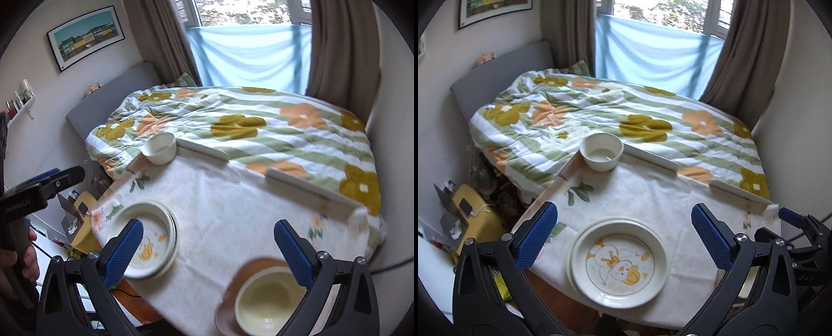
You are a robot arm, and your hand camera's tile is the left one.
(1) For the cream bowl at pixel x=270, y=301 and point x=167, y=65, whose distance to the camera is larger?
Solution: point x=167, y=65
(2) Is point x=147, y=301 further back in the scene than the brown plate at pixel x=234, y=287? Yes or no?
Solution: yes
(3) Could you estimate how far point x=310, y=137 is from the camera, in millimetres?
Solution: ~661 mm
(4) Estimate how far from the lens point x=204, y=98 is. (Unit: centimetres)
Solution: ~104.9 cm
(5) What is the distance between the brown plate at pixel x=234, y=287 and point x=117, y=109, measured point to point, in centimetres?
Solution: ~140.6 cm
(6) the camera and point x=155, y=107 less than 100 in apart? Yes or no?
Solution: yes
